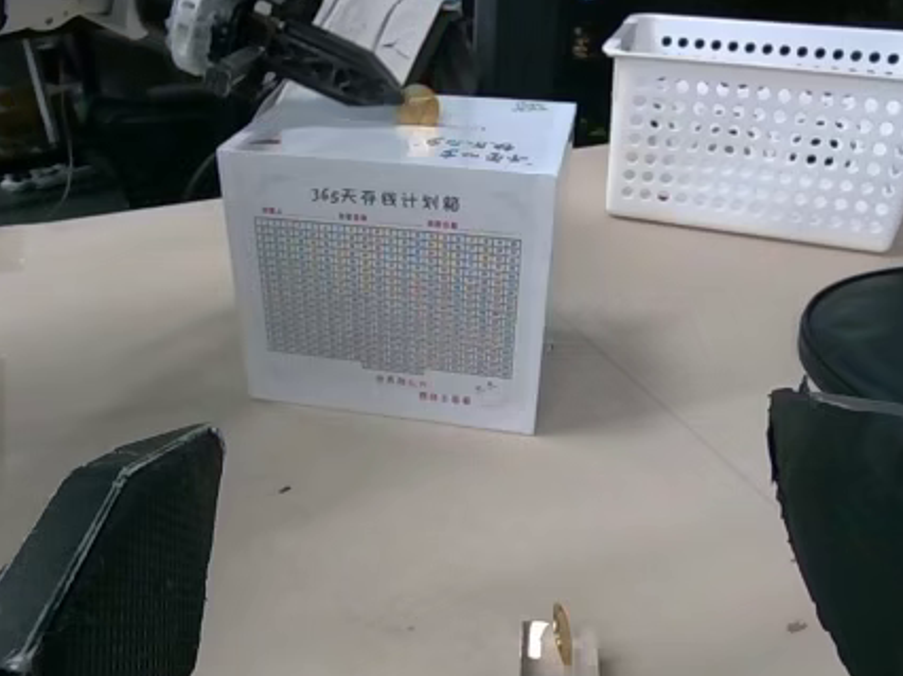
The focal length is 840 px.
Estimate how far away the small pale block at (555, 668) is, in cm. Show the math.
Actual size ≈ 2.8 cm
Opposite edges: (519, 667), (598, 671)
Size in the image = √((598 - 519)² + (671 - 667)²) = 79 px
Distance from the camera = focal length · actual size / size in the image = 840 · 2.8 / 79 = 29.8 cm
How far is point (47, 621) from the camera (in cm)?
6.2
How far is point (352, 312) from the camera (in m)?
0.43
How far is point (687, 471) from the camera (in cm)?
42.9
